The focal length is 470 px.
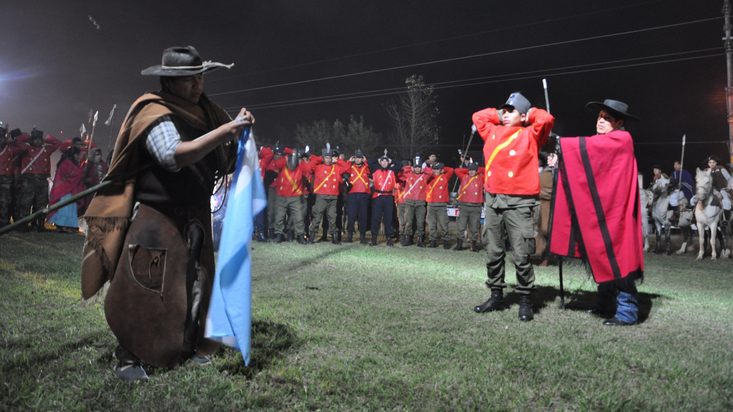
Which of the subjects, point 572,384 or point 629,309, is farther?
point 629,309

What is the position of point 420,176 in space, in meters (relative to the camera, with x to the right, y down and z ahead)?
(1.58, -0.87, 13.80)

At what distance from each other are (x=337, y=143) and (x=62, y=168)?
3256cm

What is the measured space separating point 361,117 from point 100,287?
4263 cm

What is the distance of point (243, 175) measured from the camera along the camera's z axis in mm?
3281

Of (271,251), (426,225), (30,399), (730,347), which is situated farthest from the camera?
(426,225)

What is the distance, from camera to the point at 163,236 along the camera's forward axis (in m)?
3.09

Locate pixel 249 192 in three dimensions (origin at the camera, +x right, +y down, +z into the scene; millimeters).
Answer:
(-810, -94, 3244)

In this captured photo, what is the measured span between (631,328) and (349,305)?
9.82 ft

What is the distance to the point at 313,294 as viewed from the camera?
5988 millimetres

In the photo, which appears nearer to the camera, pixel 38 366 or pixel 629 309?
pixel 38 366

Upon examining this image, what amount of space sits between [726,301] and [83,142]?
15890mm

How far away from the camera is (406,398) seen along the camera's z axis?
9.62 ft

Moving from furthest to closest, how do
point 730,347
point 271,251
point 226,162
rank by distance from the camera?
point 271,251
point 730,347
point 226,162

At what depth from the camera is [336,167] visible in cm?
1351

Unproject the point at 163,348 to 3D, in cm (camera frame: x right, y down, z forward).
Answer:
(-133, 93, 307)

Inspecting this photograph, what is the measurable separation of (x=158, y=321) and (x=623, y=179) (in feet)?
15.2

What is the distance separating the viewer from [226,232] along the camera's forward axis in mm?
3160

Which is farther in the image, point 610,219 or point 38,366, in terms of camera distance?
point 610,219

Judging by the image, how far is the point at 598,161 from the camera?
508cm

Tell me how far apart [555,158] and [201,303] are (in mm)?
4202

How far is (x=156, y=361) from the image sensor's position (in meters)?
3.07

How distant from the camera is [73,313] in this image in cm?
472
